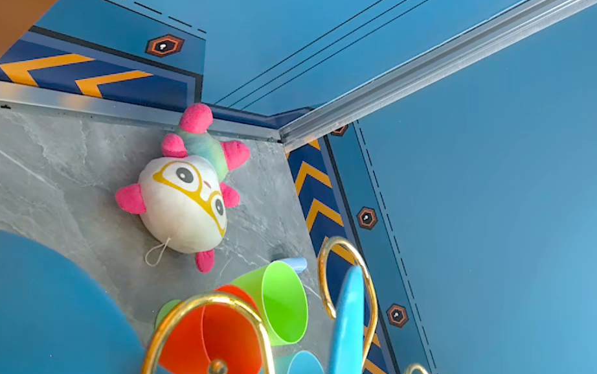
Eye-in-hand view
the surface at <375, 135> depth estimate: 0.900 metres
the surface at <33, 87> distance from lens: 0.511 metres
the surface at <504, 124> to the surface at <526, 39> dist: 0.140 metres
further back: the surface at <526, 39> or the surface at <228, 196>: the surface at <526, 39>
depth to the surface at <504, 124>: 0.774 metres
